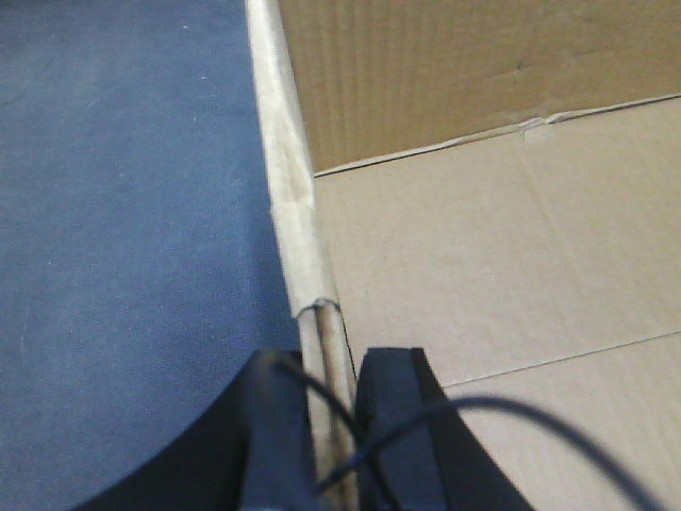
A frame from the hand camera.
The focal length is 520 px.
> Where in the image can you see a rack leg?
not in frame
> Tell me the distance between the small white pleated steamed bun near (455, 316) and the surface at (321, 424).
not in this picture
